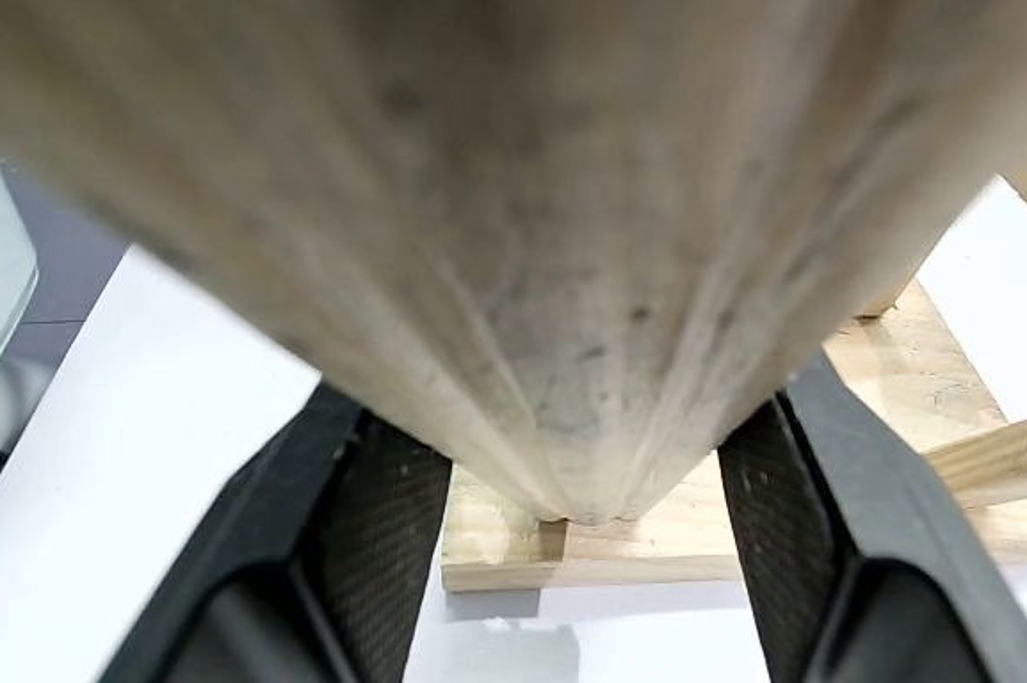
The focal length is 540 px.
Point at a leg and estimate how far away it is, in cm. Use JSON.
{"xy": [552, 185], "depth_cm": 4.0}
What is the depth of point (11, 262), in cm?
20.0
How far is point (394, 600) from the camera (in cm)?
7.0
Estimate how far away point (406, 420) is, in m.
0.067
